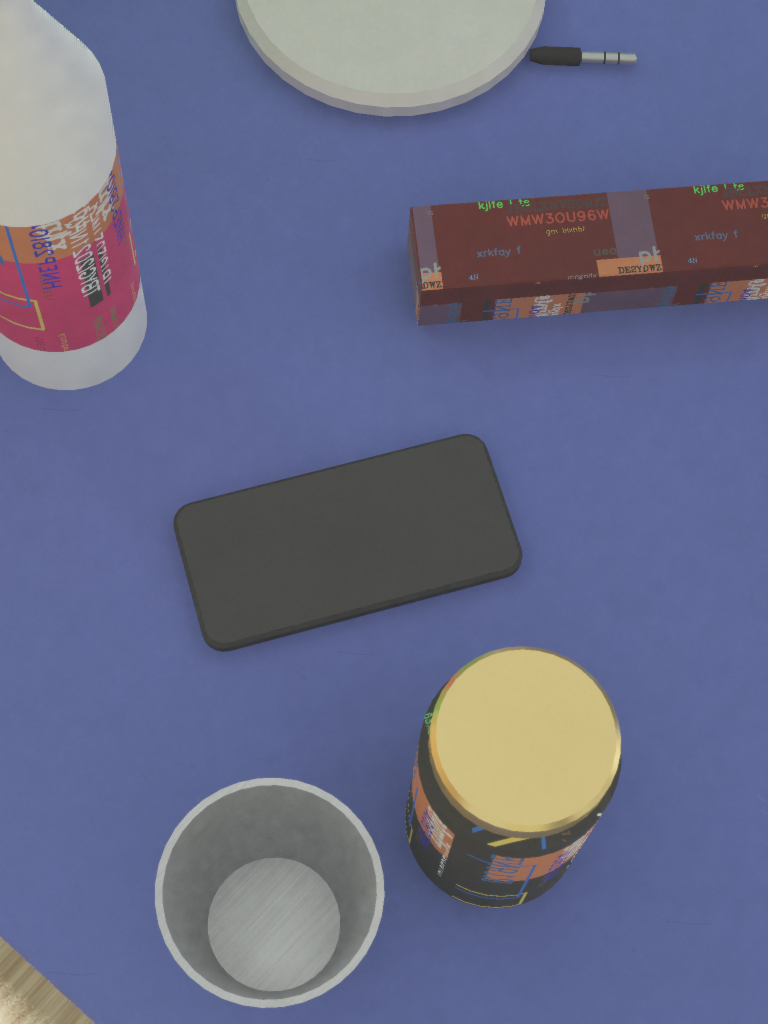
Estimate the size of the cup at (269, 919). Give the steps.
Physical size ≈ 8.9 cm
Endpoints: (269, 778), (269, 1007)
Size in the image = 1007 - 778 = 229 px
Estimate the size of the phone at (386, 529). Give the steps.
Physical size ≈ 15.3 cm
Endpoints: (188, 582), (503, 499)
Size in the image = √((503 - 188)² + (582 - 499)²) = 326 px
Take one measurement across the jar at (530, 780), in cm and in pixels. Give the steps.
Physical size ≈ 7.5 cm
Endpoints: (415, 758), (611, 797)
Size in the image = √((611 - 415)² + (797 - 758)²) = 200 px
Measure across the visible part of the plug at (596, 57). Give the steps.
Physical size ≈ 5.6 cm
Endpoints: (530, 54), (636, 59)
Size in the image = √((636 - 530)² + (59 - 54)²) = 106 px
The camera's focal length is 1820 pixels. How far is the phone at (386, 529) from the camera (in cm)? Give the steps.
Depth = focal length × physical size / size in the image = 1820 × 15.3 / 326 = 85.4 cm
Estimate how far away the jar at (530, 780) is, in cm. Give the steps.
Depth = focal length × physical size / size in the image = 1820 × 7.5 / 200 = 68.2 cm
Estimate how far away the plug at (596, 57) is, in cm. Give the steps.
Depth = focal length × physical size / size in the image = 1820 × 5.6 / 106 = 96.2 cm
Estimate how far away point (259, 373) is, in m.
0.889
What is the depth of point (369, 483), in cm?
86.0
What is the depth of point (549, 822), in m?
0.663
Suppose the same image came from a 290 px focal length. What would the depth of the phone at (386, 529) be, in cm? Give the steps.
Depth = focal length × physical size / size in the image = 290 × 15.3 / 326 = 13.6 cm
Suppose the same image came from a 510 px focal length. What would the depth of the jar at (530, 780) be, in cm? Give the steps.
Depth = focal length × physical size / size in the image = 510 × 7.5 / 200 = 19.1 cm
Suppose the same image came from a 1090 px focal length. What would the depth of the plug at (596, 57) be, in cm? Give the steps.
Depth = focal length × physical size / size in the image = 1090 × 5.6 / 106 = 57.6 cm
